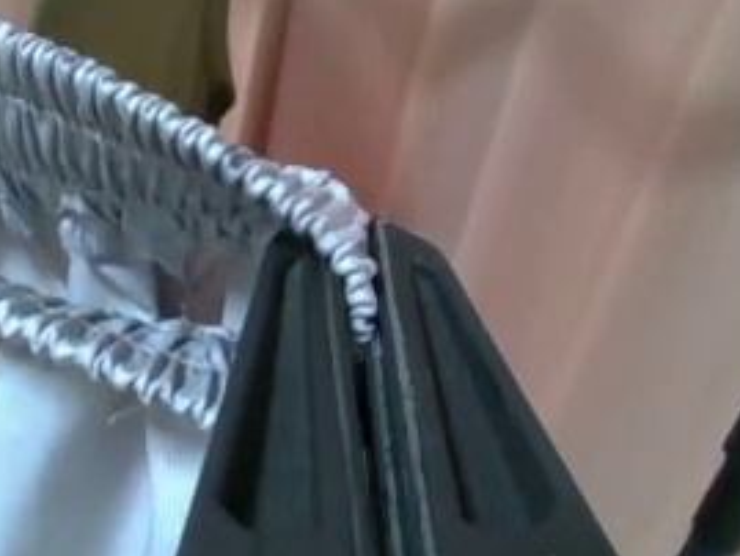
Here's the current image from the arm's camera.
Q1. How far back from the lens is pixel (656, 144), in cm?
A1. 55.2 cm

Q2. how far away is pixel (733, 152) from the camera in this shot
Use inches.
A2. 21.3 in

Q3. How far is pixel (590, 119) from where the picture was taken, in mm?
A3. 556 mm

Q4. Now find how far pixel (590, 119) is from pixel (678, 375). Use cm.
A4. 18.9 cm

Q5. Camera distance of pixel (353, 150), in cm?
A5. 61.8 cm

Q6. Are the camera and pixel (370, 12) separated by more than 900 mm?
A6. nope

